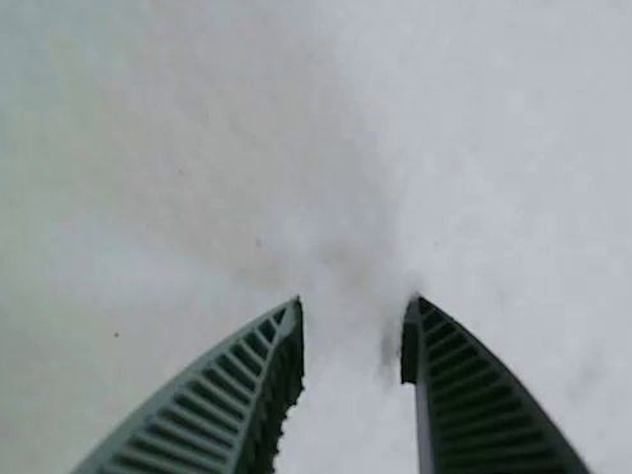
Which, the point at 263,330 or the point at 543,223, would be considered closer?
the point at 263,330

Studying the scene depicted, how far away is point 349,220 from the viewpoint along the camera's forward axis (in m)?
0.153

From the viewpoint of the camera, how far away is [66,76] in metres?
0.145

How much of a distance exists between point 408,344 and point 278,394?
3.1 cm

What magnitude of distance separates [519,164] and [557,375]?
61 millimetres

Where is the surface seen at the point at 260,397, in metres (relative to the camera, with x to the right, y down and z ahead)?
(-0.010, 0.028, 0.103)

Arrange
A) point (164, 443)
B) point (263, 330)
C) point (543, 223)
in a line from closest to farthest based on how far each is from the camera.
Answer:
point (164, 443)
point (263, 330)
point (543, 223)

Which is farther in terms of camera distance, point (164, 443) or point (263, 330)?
point (263, 330)

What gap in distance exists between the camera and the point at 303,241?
155 mm

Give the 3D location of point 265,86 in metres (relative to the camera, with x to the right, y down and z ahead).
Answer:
(-0.013, -0.037, 0.144)

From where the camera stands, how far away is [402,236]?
15.4 cm

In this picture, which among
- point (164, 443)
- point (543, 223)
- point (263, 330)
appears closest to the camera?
point (164, 443)

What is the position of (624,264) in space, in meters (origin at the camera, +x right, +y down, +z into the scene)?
(0.083, 0.007, 0.155)

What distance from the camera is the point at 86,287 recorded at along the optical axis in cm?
15.9

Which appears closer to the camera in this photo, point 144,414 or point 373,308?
point 144,414

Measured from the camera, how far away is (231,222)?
0.154m

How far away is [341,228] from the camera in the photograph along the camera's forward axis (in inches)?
6.04

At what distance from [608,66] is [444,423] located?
10.1cm

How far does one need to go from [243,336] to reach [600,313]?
0.101 metres

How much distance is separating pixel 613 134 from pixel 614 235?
27 millimetres

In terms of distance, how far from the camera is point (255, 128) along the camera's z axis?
0.147 m

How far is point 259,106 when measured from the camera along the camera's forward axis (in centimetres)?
14.5

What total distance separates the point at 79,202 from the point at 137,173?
17 millimetres
